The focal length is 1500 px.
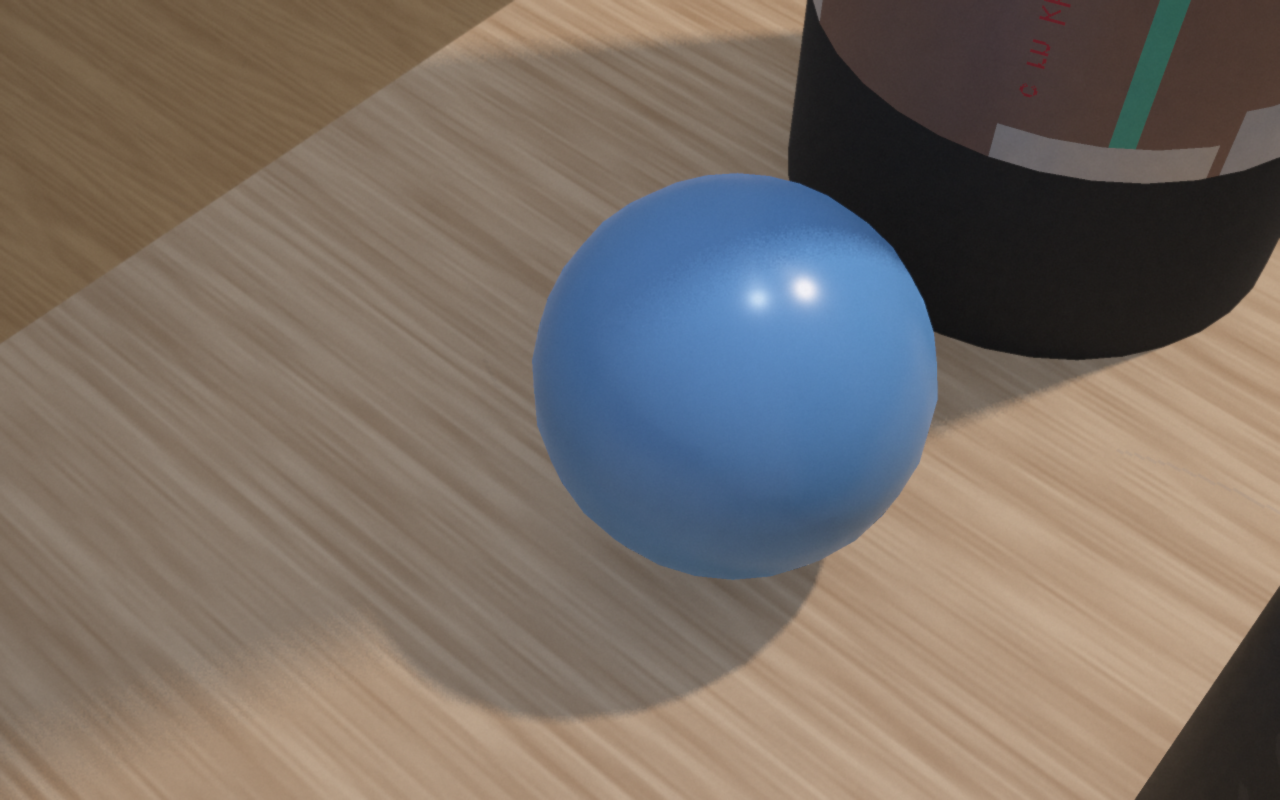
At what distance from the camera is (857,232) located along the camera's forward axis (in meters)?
0.194

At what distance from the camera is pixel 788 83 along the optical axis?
289 millimetres

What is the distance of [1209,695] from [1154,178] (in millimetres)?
88

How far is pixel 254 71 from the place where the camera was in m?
1.422

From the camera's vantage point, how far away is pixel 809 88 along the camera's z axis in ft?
0.818

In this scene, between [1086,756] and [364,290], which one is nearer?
[1086,756]

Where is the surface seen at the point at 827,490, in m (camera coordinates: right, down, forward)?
(0.023, 0.011, 0.187)

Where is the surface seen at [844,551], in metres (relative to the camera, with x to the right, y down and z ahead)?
(0.030, 0.023, 0.224)

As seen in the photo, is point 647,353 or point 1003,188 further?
point 1003,188

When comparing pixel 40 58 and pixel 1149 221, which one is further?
pixel 40 58

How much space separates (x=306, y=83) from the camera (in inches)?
55.63

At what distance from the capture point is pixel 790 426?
0.182 meters

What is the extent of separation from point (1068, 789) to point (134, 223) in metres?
1.219

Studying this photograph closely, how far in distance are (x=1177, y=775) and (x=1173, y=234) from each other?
0.323ft

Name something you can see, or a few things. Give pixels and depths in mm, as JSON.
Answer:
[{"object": "ball", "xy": [735, 376], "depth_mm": 181}]

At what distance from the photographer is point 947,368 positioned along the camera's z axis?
0.246m

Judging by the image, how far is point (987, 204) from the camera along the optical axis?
0.741 ft

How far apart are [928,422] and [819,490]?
0.070 feet
